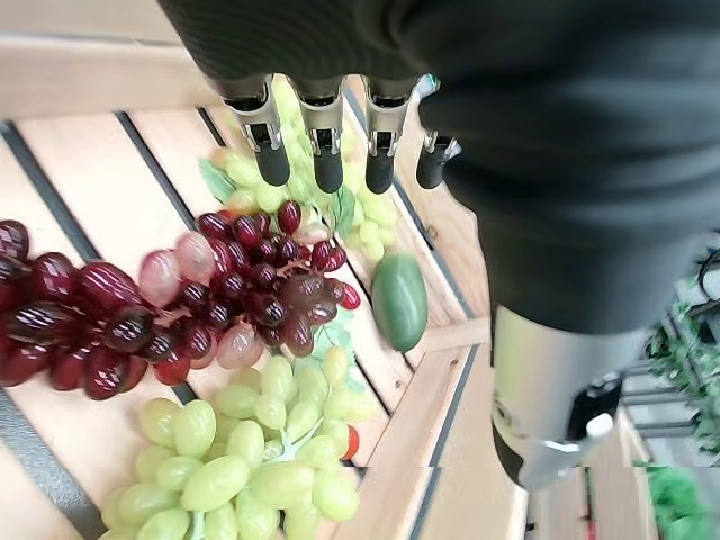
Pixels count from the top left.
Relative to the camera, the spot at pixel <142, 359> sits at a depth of 18.6 cm.
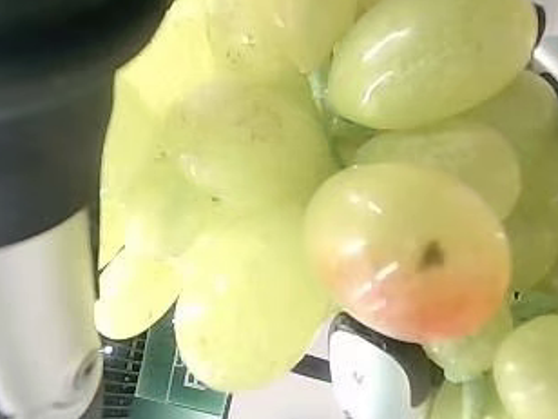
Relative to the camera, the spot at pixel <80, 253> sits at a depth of 7.2 cm.
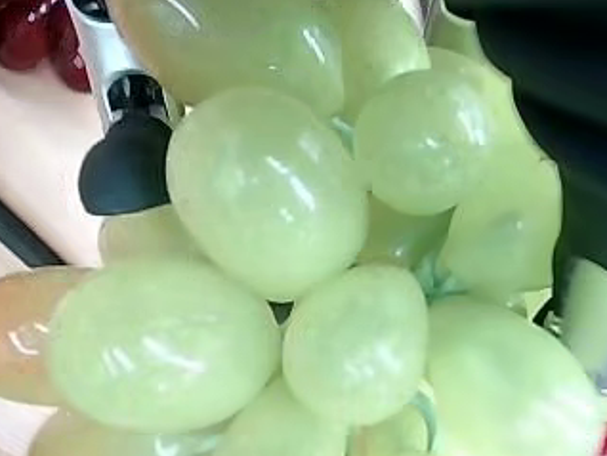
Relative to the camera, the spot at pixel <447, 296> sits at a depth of 8.8 cm.
